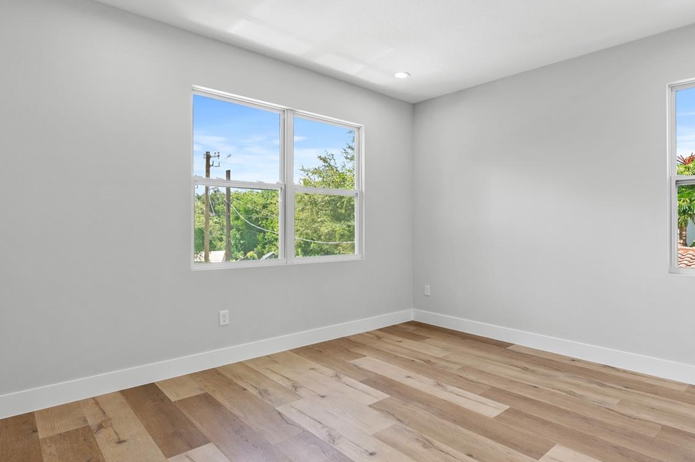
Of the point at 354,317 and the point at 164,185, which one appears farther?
the point at 354,317

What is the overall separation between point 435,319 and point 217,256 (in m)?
2.51

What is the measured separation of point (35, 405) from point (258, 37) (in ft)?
9.66

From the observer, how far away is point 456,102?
4666mm

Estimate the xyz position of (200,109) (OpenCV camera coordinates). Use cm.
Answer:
(-117, -98, 370)

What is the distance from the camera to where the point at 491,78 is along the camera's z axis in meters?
4.22

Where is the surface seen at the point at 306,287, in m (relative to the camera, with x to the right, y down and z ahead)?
(-0.36, 0.54, 4.22)

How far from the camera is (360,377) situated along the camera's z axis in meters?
3.29

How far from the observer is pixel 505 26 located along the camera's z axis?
10.2 ft

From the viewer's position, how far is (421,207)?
16.6ft

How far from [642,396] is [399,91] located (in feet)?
12.0

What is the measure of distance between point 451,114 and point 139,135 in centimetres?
305

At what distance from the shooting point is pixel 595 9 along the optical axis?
2.77 m

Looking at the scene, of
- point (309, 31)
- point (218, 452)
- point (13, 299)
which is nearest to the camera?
point (218, 452)

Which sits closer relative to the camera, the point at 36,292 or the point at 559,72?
the point at 36,292

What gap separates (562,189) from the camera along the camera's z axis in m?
3.65

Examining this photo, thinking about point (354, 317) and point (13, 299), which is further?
point (354, 317)

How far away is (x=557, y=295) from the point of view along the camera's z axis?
12.1 ft

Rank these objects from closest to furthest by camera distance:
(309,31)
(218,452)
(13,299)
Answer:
(218,452), (13,299), (309,31)

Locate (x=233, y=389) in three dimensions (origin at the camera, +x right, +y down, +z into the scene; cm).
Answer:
(-78, 111, 315)

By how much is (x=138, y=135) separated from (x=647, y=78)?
12.6ft

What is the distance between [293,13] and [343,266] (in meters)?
2.39

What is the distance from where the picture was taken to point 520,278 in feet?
13.2
